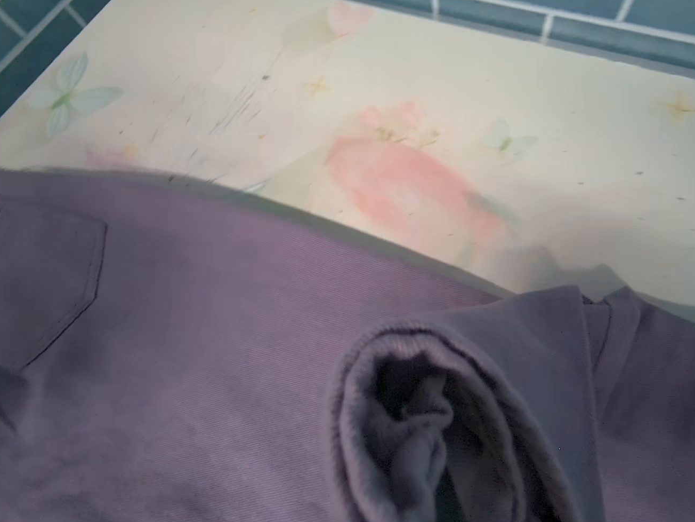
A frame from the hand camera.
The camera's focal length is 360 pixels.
1. Which of the stitched back pocket at (21, 277) and the spot at (623, 72) is at the greater distance from the camera?
The more distant is the stitched back pocket at (21, 277).
2. Which of the spot at (137, 200) and the spot at (346, 459) is at the greater distance from the camera?
The more distant is the spot at (137, 200).
3. Which of the spot at (466, 0) and the spot at (150, 342) is at the greater distance from the camera?
The more distant is the spot at (466, 0).
4. What depth would a depth sensor at the camera report for the spot at (85, 319)?
About 31.1 cm from the camera.
5. I'm wondering how far the stitched back pocket at (21, 277) is from the spot at (466, 0).
Roughly 47.2 cm.
6. The spot at (483, 141): more than 17 cm from the lens or not?
yes
